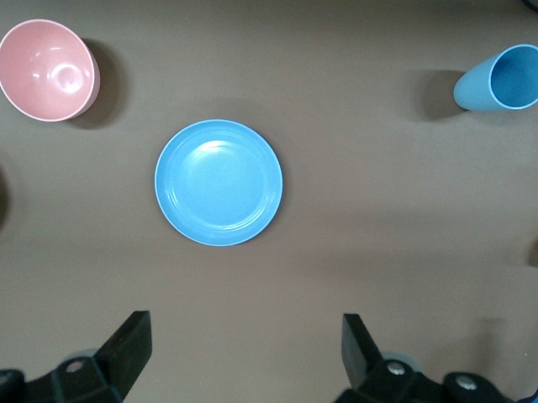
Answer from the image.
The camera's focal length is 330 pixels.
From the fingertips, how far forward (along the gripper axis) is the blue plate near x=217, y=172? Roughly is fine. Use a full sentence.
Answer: The fingertips would come level with the blue plate near x=217, y=172 after a forward move of 37cm.
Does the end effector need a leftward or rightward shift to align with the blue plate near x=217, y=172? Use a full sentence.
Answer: Relative to the end effector, the blue plate near x=217, y=172 falls on the left.
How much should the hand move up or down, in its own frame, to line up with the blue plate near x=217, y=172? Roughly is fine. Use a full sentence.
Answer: The gripper's vertical error to the blue plate near x=217, y=172, expressed in its own frame, is 7cm up.
